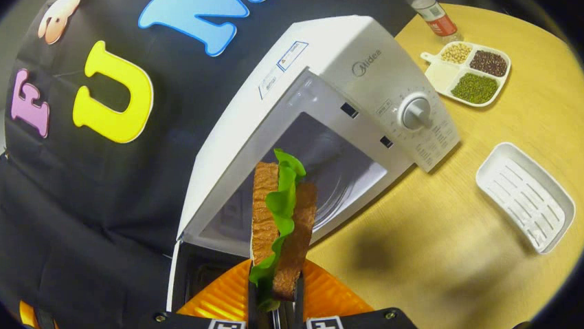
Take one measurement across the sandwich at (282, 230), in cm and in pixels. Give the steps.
True span ≈ 3.5 cm
Endpoints: (252, 229), (311, 231)
Apparent span = √((311 - 252)² + (231 - 229)²) = 59 px
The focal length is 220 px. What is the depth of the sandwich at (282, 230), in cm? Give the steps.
Depth = focal length · true span / apparent span = 220 · 3.5 / 59 = 13.1 cm
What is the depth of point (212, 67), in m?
0.507
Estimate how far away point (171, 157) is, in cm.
64.3
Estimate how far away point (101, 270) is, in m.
0.587
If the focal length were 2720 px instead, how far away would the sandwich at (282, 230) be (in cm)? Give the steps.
Depth = focal length · true span / apparent span = 2720 · 3.5 / 59 = 161.4 cm
